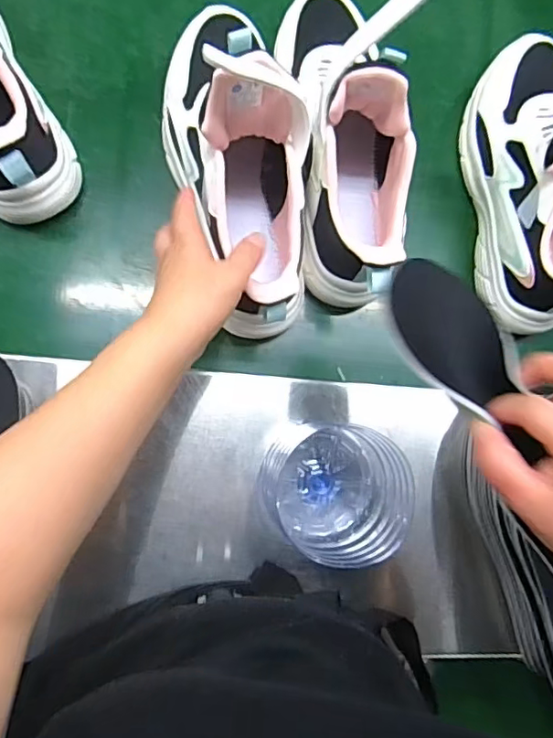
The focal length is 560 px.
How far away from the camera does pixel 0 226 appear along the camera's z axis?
1.617ft

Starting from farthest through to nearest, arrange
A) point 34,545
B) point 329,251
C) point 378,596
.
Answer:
point 378,596
point 329,251
point 34,545

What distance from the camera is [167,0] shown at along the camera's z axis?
52.9 cm

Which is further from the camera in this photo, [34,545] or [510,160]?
[510,160]

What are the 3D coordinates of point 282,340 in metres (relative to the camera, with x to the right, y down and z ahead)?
(0.008, -0.030, 0.623)

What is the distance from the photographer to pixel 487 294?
53.3 cm

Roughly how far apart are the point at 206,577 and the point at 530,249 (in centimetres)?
39.0

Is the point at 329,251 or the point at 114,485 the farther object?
the point at 329,251

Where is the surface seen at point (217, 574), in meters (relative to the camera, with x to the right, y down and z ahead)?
(-0.049, 0.173, 0.467)

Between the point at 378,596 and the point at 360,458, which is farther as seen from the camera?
the point at 378,596

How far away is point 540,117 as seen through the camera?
19.83 inches

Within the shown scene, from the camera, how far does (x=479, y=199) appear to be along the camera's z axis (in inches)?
21.18

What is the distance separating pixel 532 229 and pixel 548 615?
0.32 meters

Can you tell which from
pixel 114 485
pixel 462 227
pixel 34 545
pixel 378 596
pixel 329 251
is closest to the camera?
pixel 34 545

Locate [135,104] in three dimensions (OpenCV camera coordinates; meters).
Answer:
(-0.124, -0.233, 0.515)

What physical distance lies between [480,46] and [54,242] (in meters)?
0.45

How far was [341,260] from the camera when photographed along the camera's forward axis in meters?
0.47

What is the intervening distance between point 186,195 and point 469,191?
0.948 feet

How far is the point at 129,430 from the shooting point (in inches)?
12.57

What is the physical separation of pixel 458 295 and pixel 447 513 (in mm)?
276

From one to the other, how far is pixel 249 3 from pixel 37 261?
30.8 centimetres

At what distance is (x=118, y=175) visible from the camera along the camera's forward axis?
1.675ft

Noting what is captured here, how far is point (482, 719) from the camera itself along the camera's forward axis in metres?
1.16
